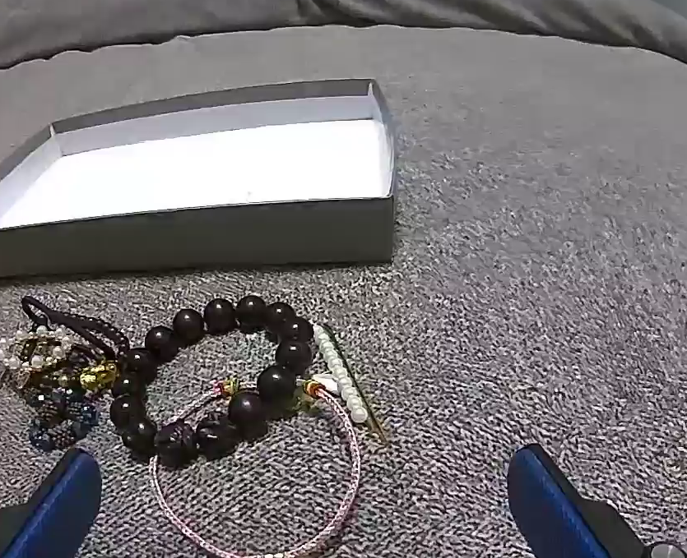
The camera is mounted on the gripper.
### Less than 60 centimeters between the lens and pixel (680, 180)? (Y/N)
Y

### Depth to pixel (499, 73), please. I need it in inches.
about 20.1 inches

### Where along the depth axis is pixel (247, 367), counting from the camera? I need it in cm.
about 20.2 centimeters

